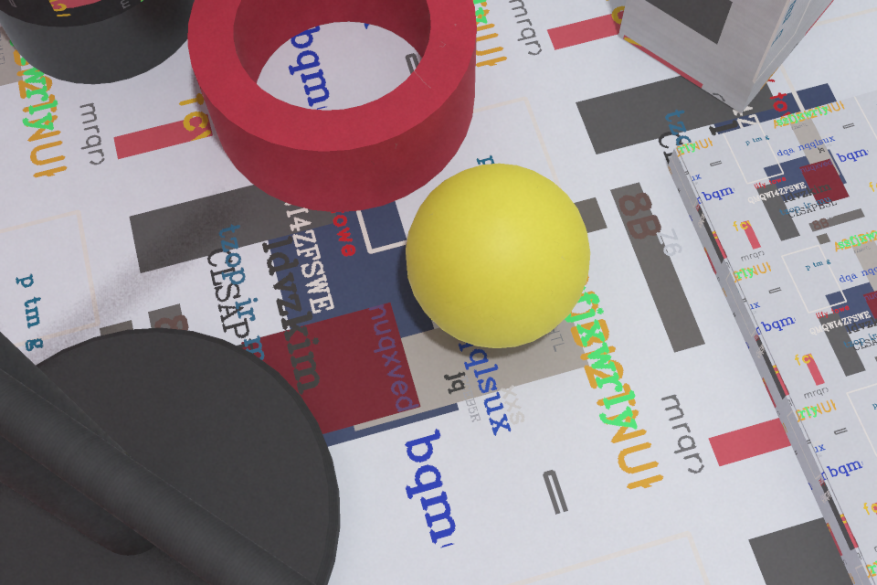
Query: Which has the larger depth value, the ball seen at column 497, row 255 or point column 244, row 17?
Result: point column 244, row 17
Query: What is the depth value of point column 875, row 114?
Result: approx. 17.5 inches
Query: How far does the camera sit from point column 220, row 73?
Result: approx. 16.4 inches
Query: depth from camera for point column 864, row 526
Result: approx. 14.9 inches
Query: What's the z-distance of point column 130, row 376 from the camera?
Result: approx. 16.0 inches
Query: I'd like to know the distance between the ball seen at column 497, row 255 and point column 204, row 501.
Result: approx. 5.3 inches
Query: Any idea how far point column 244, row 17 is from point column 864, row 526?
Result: approx. 11.7 inches
